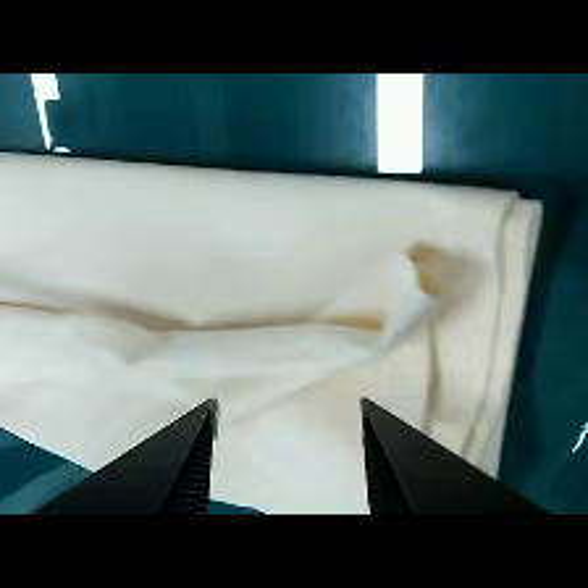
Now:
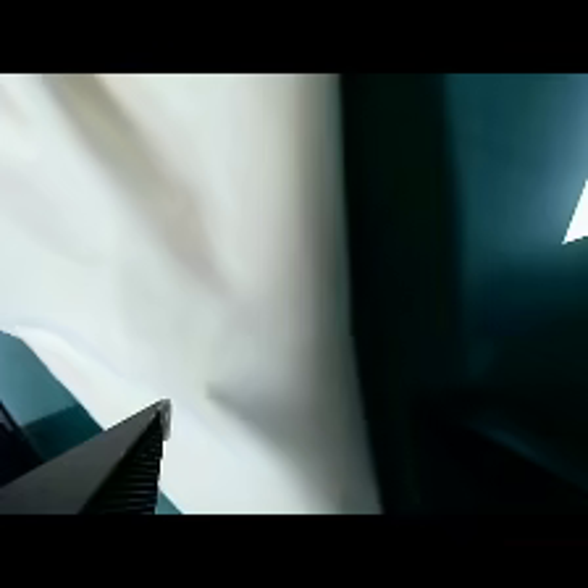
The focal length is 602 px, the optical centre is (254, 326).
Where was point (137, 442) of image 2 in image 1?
on the gripper
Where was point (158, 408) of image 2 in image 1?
on the gripper
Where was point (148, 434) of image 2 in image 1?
on the gripper
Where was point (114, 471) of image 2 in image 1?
on the gripper
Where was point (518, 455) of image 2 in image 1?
on the gripper
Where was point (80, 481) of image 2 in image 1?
on the gripper
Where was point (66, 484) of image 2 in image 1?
on the gripper
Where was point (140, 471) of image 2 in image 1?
on the gripper
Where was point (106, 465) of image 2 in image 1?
on the gripper
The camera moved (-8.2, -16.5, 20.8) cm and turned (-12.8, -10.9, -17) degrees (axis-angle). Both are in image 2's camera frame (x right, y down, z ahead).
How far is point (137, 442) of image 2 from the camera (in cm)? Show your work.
Match in image 1: it moves with the camera, so can't triangulate
Depth by eye: about 14.1 cm
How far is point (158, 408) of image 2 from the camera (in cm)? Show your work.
Match in image 1: it moves with the camera, so can't triangulate
Depth by eye: about 16.0 cm
